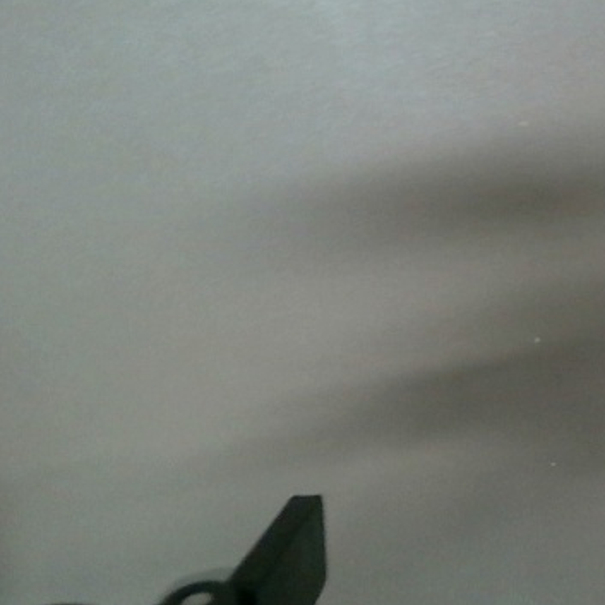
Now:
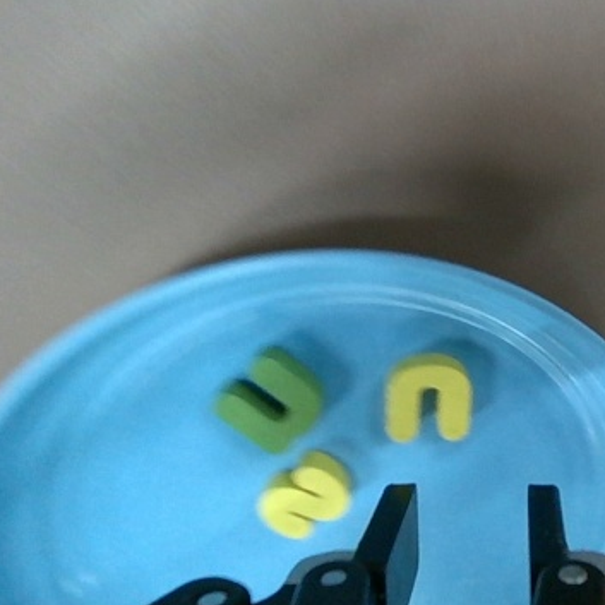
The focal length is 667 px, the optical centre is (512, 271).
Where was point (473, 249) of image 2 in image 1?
out of view
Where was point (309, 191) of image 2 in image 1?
out of view
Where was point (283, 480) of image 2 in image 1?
out of view
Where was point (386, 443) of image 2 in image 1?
out of view
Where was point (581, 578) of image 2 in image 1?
on the gripper
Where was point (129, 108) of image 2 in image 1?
out of view
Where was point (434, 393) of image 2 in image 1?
out of view
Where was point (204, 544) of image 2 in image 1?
out of view
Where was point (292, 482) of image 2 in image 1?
out of view
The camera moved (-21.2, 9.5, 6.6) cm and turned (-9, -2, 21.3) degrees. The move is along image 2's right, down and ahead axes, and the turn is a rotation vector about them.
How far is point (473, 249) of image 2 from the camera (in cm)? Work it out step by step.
In image 1: out of view, so can't triangulate
Estimated depth: about 18.2 cm
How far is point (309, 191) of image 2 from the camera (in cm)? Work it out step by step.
In image 1: out of view, so can't triangulate
Estimated depth: about 16.8 cm
